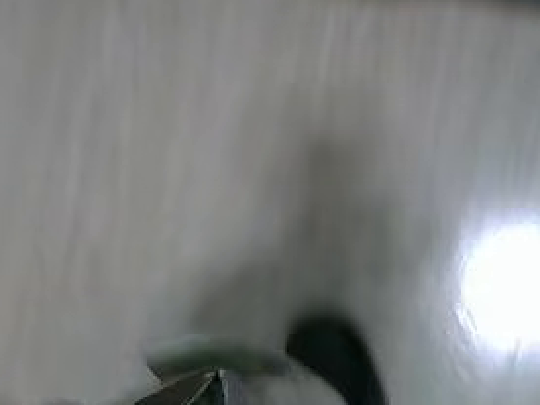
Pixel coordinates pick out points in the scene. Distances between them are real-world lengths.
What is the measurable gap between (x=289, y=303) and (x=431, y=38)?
0.228 meters

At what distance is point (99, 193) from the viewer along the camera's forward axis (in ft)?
2.139

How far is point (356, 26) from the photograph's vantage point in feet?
2.029

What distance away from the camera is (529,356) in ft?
1.887

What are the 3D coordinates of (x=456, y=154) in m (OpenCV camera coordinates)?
(0.141, -0.037, 0.594)

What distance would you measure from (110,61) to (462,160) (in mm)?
285

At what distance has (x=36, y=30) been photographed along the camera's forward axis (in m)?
0.684

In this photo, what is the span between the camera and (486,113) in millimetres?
592

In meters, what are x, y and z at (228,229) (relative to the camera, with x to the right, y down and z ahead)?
(-0.030, 0.021, 0.624)

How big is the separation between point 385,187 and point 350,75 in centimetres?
8.9

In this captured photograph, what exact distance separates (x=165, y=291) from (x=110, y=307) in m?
0.046

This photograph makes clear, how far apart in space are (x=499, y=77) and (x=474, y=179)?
3.11 inches

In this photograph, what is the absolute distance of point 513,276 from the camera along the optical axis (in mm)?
581

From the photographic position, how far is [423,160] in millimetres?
599

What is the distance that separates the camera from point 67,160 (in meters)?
0.663

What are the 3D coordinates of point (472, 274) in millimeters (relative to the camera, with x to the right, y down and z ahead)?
(153, 54, 587)

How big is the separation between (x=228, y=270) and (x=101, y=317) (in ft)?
0.352

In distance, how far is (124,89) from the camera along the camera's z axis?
657 millimetres
